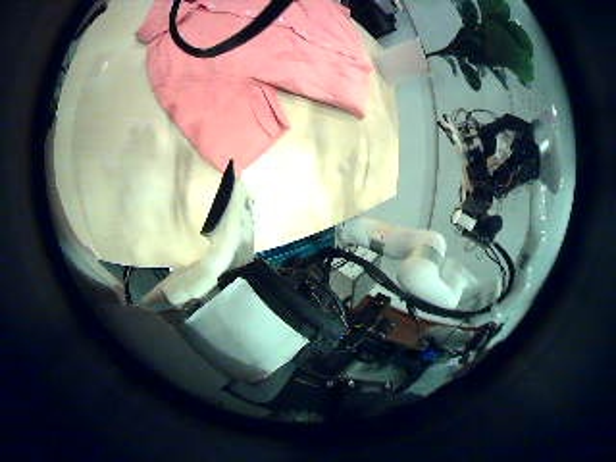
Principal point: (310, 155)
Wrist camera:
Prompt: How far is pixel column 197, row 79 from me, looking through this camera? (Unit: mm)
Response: 170 millimetres

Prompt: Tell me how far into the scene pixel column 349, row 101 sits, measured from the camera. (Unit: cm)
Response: 37.5 centimetres

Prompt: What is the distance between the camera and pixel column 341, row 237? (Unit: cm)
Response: 44.1 centimetres

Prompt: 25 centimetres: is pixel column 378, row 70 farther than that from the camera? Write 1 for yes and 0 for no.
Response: 1

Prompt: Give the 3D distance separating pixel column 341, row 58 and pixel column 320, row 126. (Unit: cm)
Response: 24.3 centimetres

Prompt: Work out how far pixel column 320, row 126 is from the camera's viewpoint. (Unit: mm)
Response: 337 millimetres

